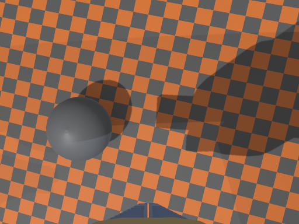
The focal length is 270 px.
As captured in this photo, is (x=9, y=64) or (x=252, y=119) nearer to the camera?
(x=252, y=119)

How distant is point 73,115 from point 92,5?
0.276ft

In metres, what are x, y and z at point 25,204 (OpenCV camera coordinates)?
(-0.090, 0.067, 0.197)

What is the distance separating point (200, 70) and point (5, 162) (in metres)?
0.153

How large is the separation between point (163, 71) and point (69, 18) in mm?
76

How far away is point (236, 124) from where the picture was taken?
178 millimetres

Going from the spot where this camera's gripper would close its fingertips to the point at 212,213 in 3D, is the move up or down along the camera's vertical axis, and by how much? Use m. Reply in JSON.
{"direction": "down", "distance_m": 0.019}

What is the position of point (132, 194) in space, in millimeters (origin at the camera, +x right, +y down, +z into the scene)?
(-11, 56, 187)

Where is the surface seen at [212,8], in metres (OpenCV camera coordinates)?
(0.041, -0.067, 0.178)

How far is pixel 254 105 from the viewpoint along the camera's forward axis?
17.6 centimetres

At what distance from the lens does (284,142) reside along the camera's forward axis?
174 millimetres

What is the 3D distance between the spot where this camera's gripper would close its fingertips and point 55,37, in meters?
0.134

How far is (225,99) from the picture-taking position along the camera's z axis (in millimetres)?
178

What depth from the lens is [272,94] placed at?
17.4cm

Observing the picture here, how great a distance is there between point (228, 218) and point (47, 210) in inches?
4.94

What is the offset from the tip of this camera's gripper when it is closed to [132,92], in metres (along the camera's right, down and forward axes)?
(-0.011, -0.061, 0.054)

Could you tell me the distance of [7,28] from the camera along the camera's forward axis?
19.6 cm

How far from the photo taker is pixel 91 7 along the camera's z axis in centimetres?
18.8

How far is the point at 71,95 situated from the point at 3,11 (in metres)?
0.079

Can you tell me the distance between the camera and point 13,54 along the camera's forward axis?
0.643 feet

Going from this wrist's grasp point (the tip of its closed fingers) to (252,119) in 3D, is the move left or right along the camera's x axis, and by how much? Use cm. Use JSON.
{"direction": "right", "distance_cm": 6.7}

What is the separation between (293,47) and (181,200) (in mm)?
123

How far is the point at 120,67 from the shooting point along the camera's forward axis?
187 millimetres
